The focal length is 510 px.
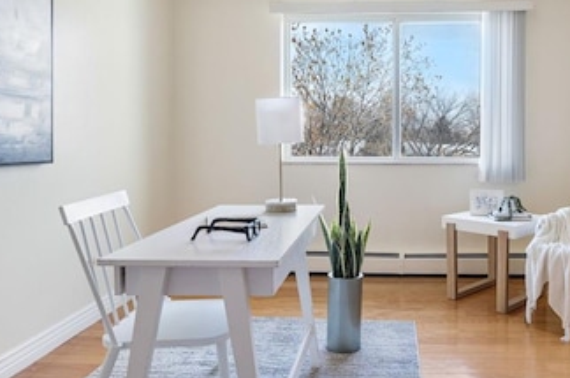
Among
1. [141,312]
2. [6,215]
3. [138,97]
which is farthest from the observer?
[138,97]

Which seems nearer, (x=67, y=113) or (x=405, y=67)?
(x=67, y=113)

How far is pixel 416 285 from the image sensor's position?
397 centimetres

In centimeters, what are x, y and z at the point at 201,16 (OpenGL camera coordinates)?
(-69, 148, -443)

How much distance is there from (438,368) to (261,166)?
2.40m

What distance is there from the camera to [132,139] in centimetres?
384

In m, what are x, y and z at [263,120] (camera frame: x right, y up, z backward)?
(-0.10, 0.36, -2.69)

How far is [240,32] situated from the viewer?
14.3 feet

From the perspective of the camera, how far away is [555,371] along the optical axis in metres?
2.38

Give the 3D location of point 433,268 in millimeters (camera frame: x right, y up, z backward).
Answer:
(1233, -645, -4120)

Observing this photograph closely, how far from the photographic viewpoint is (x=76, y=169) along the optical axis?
317 cm

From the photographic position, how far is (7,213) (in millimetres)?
2646

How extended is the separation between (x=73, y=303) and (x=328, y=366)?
1.56 m

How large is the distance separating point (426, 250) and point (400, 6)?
2032 mm

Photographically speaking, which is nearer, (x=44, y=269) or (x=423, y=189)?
(x=44, y=269)

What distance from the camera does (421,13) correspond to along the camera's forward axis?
4031 millimetres

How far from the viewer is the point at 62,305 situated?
3.12 metres

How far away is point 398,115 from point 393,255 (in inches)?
46.4

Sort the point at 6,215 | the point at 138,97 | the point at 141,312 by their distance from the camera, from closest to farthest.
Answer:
the point at 141,312
the point at 6,215
the point at 138,97

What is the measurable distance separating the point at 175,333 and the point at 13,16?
1.74 meters

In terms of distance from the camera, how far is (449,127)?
4135mm

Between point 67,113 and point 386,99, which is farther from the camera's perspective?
point 386,99

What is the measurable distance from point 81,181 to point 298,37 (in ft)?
6.87
